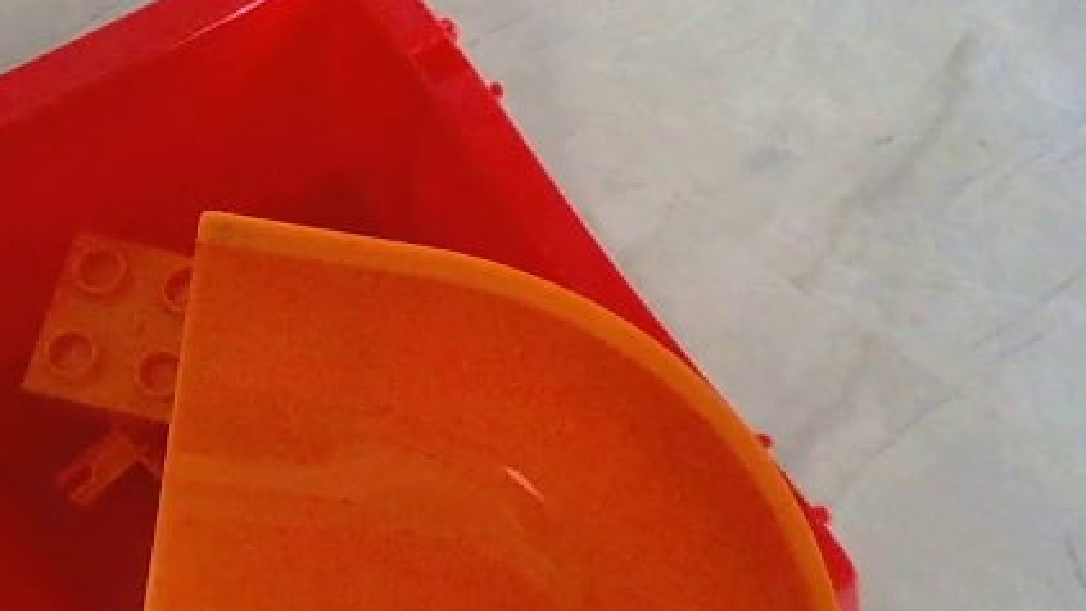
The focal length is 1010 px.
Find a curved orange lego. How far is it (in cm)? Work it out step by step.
Location: (435, 463)
Edge pixels: (170, 440), (818, 548)
Apparent size = √((818 − 170)² + (548 − 440)²) = 657 px
Physical size ≈ 5.8 cm
Depth = focal length × physical size ÷ apparent size = 1010 × 5.8 ÷ 657 = 8.9 cm
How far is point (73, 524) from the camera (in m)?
0.200
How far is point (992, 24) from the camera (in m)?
0.281
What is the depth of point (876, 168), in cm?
26.4
